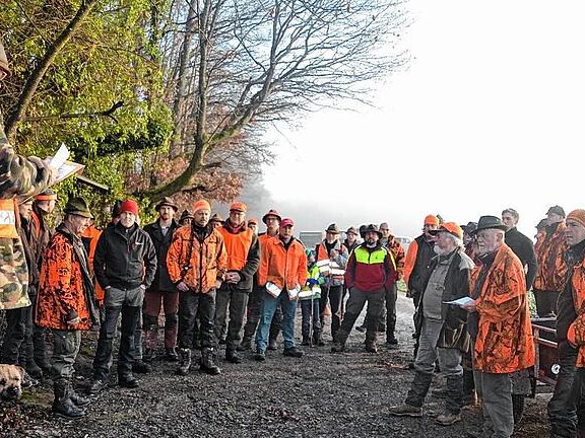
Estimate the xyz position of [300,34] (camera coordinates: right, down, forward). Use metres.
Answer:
(0.21, -5.37, 16.44)

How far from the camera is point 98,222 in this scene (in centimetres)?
1144

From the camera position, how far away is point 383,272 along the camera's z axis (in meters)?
9.61

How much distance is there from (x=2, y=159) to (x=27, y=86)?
3.16 m

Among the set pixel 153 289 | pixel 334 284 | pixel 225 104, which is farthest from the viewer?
pixel 225 104

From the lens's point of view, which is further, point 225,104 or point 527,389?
point 225,104

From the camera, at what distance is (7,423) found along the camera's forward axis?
16.7 ft

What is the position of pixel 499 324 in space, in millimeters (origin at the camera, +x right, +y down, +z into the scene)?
(1798, 926, 5009)

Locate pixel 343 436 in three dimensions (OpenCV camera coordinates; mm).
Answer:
(483, 2069, 5378)

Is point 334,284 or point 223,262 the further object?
point 334,284

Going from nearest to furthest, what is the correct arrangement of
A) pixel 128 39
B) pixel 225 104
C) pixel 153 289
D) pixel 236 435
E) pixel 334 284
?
pixel 236 435 < pixel 128 39 < pixel 153 289 < pixel 334 284 < pixel 225 104

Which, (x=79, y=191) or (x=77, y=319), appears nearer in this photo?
(x=77, y=319)

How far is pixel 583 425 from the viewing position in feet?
17.0

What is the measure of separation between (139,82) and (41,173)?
528 centimetres

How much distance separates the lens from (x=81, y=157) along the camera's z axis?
9.43m

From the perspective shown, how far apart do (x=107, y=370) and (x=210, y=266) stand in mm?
1962

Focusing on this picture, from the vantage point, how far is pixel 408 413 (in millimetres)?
6029

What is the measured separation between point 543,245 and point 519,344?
4128mm

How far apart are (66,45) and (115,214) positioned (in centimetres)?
217

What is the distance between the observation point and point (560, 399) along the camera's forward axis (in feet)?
15.9

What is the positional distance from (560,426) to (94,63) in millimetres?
6265

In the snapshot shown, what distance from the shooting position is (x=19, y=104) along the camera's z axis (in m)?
5.38

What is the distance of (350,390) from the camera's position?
22.9 ft
